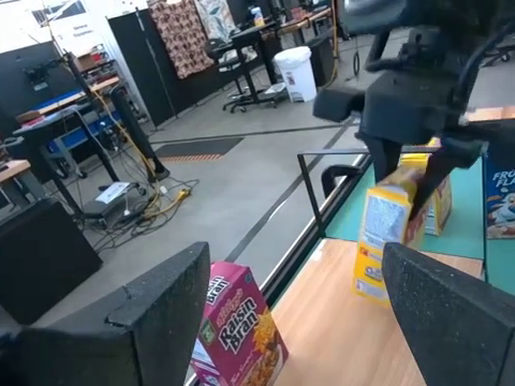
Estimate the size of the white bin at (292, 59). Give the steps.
Physical span: about 60.6 cm
Opposite edges: (291, 49), (299, 99)
Span in the image = sqrt((299 - 291)^2 + (99 - 49)^2) = 51 px
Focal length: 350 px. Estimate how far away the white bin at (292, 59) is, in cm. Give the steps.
Distance from the camera = focal length * physical span / span in the image = 350 * 60.6 / 51 = 415.9 cm
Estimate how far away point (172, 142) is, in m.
4.698
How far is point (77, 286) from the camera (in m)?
2.338
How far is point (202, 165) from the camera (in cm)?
357.0
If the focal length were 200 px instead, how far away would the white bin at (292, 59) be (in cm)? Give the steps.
Distance from the camera = focal length * physical span / span in the image = 200 * 60.6 / 51 = 237.6 cm
